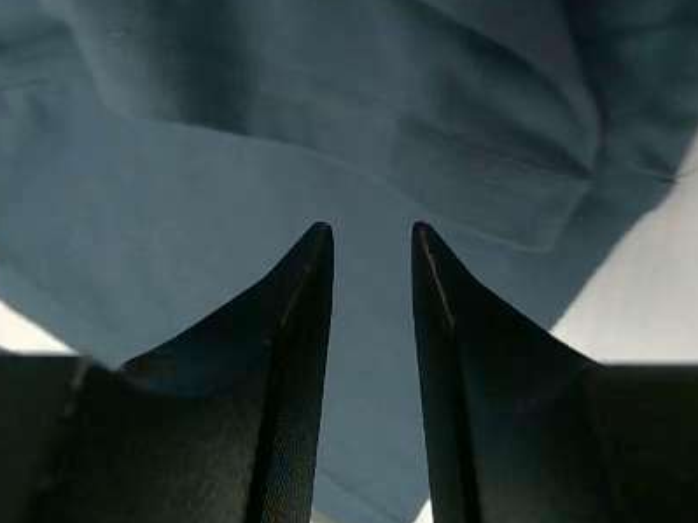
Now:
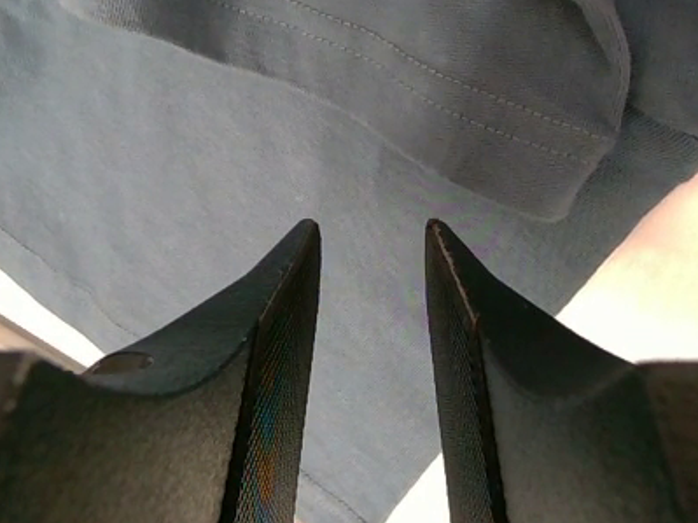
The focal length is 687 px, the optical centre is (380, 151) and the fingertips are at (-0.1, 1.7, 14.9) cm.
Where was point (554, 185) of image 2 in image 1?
[542, 221]
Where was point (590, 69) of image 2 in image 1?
[565, 127]
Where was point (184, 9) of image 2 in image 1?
[213, 98]
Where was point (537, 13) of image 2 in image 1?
[518, 85]
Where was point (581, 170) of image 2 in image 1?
[564, 207]
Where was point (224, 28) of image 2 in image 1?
[246, 107]
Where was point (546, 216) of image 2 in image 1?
[538, 246]
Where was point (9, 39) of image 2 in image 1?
[38, 120]
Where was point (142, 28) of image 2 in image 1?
[182, 120]
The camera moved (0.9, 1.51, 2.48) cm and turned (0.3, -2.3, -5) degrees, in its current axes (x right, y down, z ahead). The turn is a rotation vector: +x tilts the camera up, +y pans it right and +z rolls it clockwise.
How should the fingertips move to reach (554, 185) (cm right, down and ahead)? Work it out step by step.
Same point in image 1: (542, 221)
Lens distortion: small
Without the rotation = (542, 221) rotated by (-0.3, 2.3, 5) degrees = (564, 241)
Shift in y = 241 - 185 = 56 px
Pixels from centre = 241 - 151 = 90 px
Depth = (focal length × move down - pixels from centre × move ahead) / shift = (687 × 1.51 - 90 × 2.48) / 56 = (1037.37 - 223.2) / 56 = 814.17 / 56 = 14.5 cm
Right of the camera = (x - centre x) × depth / focal length = (554 - 380) × 14.5 / 687 = 3.7 cm
Down from the camera = (y - centre y) × depth / focal length = (185 - 151) × 14.5 / 687 = 0.7 cm
Offset = (right, down, depth) - fingertips = (3.7, 0.7, 14.5) - (-0.1, 1.7, 14.9) = (3.8, -1.0, -0.4) cm
Between the fingers? maybe
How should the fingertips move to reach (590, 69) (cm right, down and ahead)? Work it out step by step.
Same point in image 1: (565, 127)
Lens distortion: small
Without the rotation = (565, 127) rotated by (-0.3, 2.3, 5) degrees = (596, 148)
Shift in y = 148 - 69 = 79 px
Pixels from centre = 148 - 151 = -3 px
Depth = (focal length × move down - pixels from centre × move ahead) / shift = (687 × 1.51 - (-3) × 2.48) / 79 = (1037.37 - (-7.44)) / 79 = 1044.81 / 79 = 13.2 cm
Right of the camera = (x - centre x) × depth / focal length = (590 - 380) × 13.2 / 687 = 4.0 cm
Down from the camera = (y - centre y) × depth / focal length = (69 - 151) × 13.2 / 687 = -1.6 cm
Offset = (right, down, depth) - fingertips = (4.0, -1.6, 13.2) - (-0.1, 1.7, 14.9) = (4.1, -3.3, -1.7) cm
Between the fingers? no
